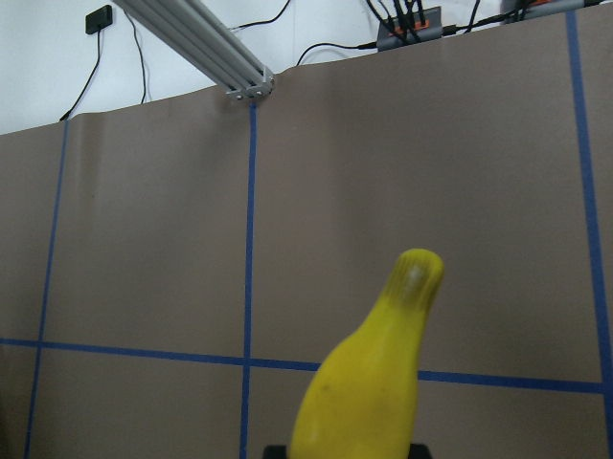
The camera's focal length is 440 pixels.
**Along the viewing direction, how far away is the point at <382, 406>?
(a) 6.7 cm
(b) 22.8 cm
(c) 3.7 cm
(d) 12.4 cm**
d

**Given the point at <366, 411> and the point at <506, 174>, return the one farther from the camera.
(a) the point at <506, 174>
(b) the point at <366, 411>**
a

**Depth ordering question: the point at <273, 313> in front of the point at <369, 15> relative to the camera?
(a) Yes
(b) No**
a

**Given 70 cm, is the point at <127, 33> nearer the camera than that?
(a) No
(b) Yes**
a

**What distance is there between the point at <127, 33> and the point at <373, 138>?
(a) 96.6 cm
(b) 66.2 cm**
b

**What is the direct line distance between the point at <273, 313> and the point at <369, 15>?
(a) 98.1 cm
(b) 48.0 cm
(c) 200.2 cm
(d) 408.6 cm**
b

**What's the z-distance of the point at <373, 138> from the camera?
(a) 384.7 cm
(b) 201.7 cm
(c) 55.4 cm
(d) 105.7 cm**
c

**Measure how far the point at <366, 411> and the point at <382, 406> are from each other. Report lengths in cm.**
0.5 cm

